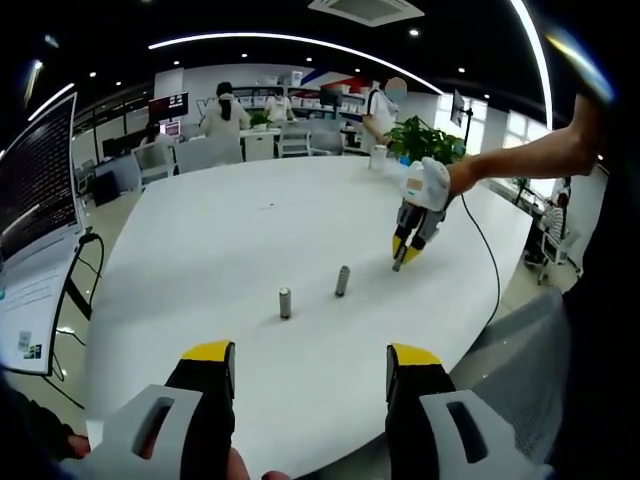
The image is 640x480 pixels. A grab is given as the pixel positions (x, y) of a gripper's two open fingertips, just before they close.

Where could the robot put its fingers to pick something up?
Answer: [[337, 273], [346, 292]]

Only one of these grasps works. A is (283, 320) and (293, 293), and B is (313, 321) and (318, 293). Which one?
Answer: A

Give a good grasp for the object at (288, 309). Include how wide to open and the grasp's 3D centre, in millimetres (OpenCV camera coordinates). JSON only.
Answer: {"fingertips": [[274, 304], [296, 307]], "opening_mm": 30, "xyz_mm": [-41, 78, 284]}

